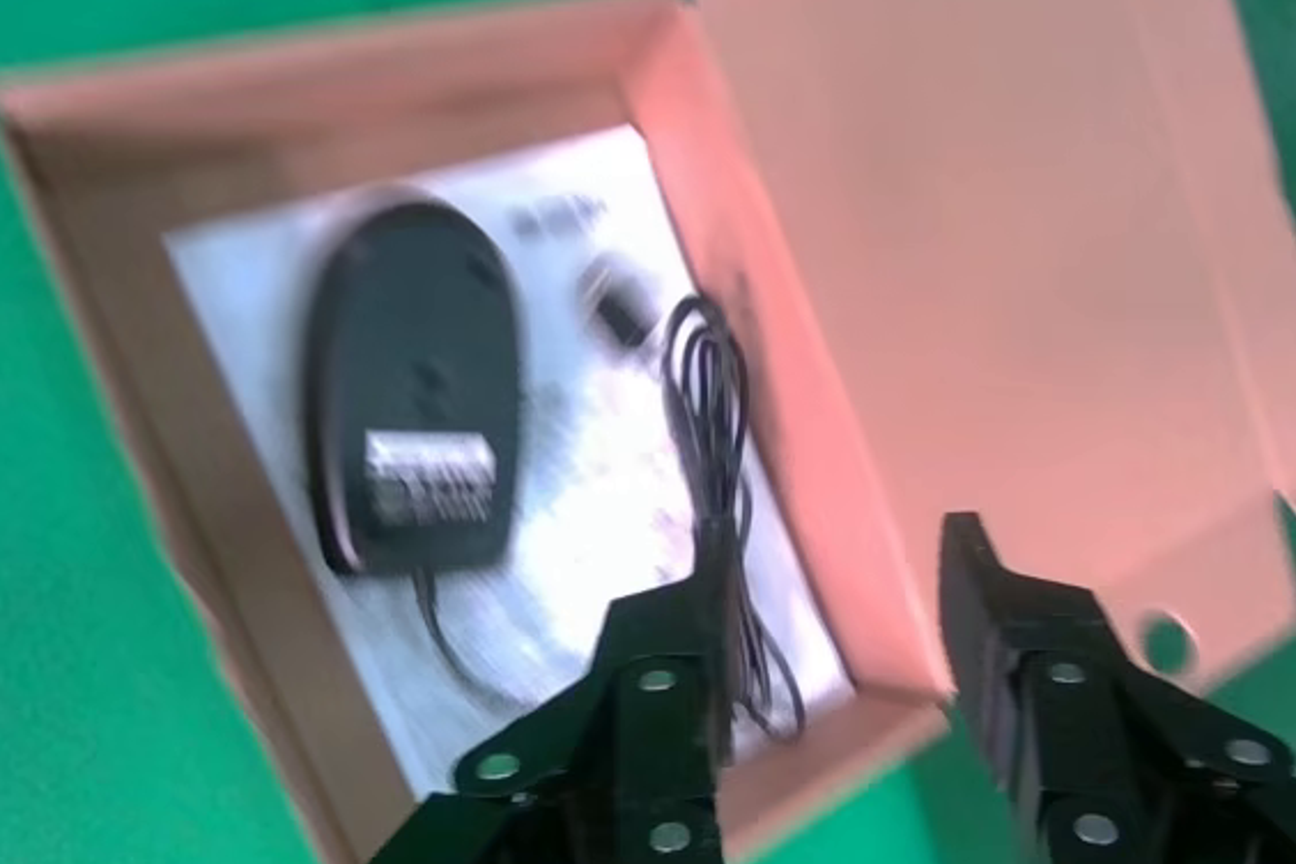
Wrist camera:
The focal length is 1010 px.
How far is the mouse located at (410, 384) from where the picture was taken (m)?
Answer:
Roughly 0.293 meters
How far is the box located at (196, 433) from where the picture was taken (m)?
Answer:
Roughly 0.279 meters
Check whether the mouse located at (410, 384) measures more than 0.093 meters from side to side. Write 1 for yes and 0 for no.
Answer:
0
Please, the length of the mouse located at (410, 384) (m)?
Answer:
Roughly 0.111 meters
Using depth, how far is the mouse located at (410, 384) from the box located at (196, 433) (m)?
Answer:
Roughly 0.059 meters
